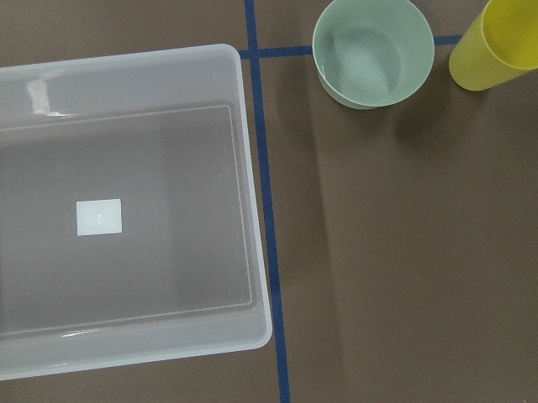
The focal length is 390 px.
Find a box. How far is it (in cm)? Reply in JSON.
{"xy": [168, 277], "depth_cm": 40.0}
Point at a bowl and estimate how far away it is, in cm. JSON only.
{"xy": [374, 52], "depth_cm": 42.8}
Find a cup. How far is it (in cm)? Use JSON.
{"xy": [496, 41], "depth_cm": 41.9}
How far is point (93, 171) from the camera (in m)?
0.405
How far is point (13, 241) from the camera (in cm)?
39.8
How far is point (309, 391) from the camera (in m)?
0.397
